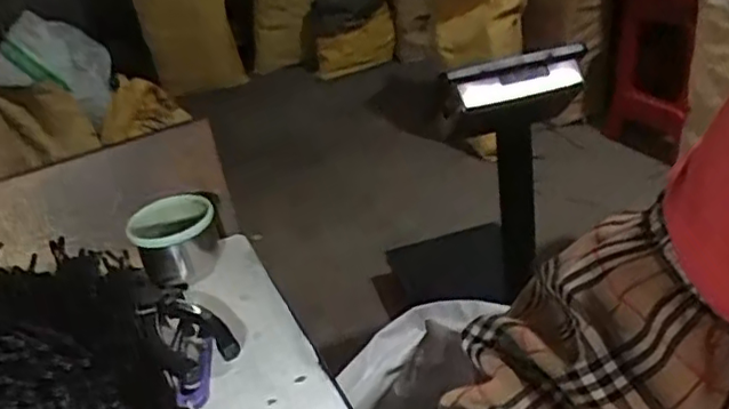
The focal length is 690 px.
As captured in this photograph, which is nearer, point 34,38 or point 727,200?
point 727,200

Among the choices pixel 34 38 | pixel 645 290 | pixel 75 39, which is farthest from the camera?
pixel 75 39

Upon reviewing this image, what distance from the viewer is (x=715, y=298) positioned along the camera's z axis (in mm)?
265

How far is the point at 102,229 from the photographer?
1.937 feet

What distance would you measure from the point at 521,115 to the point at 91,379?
0.85 meters

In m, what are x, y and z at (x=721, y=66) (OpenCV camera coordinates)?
(0.687, -0.265, 1.321)

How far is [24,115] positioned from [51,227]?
1587mm

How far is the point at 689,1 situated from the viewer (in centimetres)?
250.8

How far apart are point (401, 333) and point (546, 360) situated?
1.963 feet

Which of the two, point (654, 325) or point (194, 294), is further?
point (194, 294)

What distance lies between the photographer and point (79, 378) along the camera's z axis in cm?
39.7

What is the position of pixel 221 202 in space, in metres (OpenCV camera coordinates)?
(-0.129, -0.002, 0.620)

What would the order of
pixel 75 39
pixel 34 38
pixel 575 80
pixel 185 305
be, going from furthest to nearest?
pixel 75 39 > pixel 34 38 > pixel 575 80 > pixel 185 305

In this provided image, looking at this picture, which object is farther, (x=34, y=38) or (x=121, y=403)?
(x=34, y=38)

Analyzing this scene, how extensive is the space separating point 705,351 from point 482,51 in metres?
2.71

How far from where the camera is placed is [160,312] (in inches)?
20.66

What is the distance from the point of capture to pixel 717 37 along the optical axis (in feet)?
4.19

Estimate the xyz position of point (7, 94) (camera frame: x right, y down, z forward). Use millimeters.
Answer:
(-1023, -316, 1967)

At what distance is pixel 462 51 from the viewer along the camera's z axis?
275.7 centimetres

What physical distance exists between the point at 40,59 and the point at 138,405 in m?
2.46

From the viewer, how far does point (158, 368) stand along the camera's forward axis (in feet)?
1.50

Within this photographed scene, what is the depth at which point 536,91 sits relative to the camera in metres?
1.08

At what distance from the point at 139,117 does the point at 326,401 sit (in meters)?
2.31
